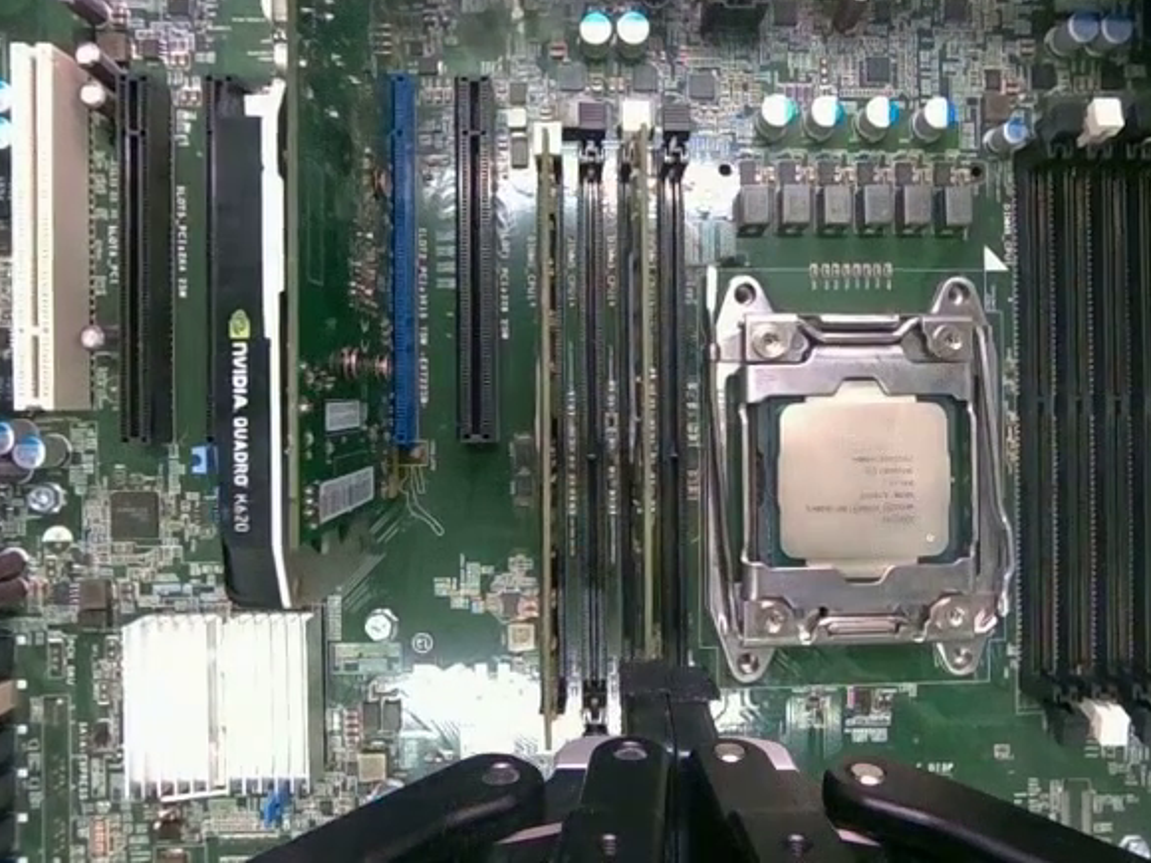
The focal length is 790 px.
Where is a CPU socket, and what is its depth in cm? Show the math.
Location: (858, 526)
Edge pixels: (855, 315), (861, 643)
Apparent span = √((861 − 855)² + (643 − 315)²) = 328 px
Actual span ≈ 8.3 cm
Depth = focal length × actual span ÷ apparent span = 790 × 8.3 ÷ 328 = 20.0 cm
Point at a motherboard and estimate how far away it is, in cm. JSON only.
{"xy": [509, 306], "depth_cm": 19.9}
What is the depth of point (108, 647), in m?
0.195
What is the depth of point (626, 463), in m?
0.198
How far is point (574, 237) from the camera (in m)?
0.198
